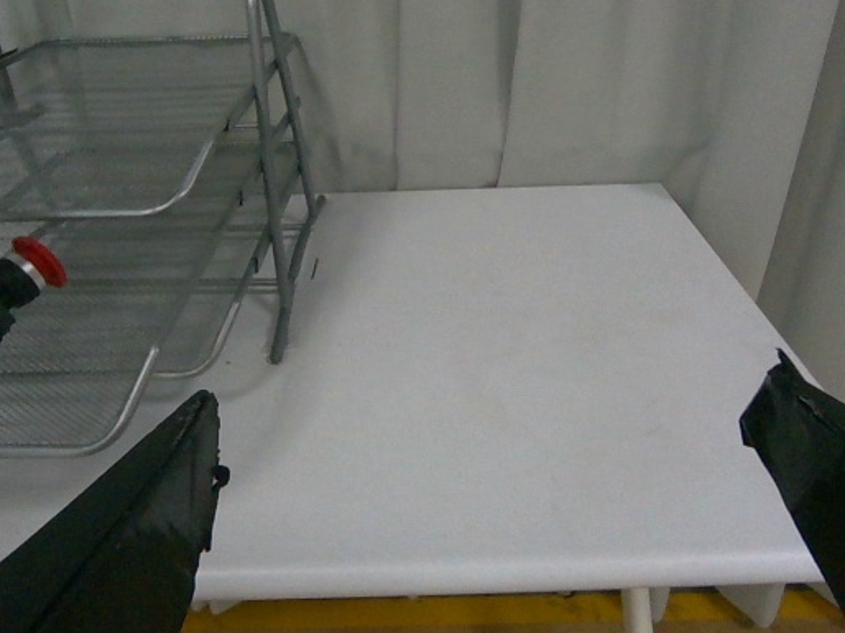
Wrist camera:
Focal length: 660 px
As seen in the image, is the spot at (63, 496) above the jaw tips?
No.

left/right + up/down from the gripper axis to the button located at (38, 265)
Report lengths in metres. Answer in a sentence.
Aligning the claw with the button located at (38, 265) in gripper coordinates takes 0.218 m left and 0.125 m down.

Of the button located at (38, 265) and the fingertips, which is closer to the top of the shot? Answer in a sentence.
The button located at (38, 265) is closer to the top edge than the fingertips.

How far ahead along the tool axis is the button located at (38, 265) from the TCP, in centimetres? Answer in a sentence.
In the pointing direction, the distance still to close between the jaws and the button located at (38, 265) is 23.8 cm.

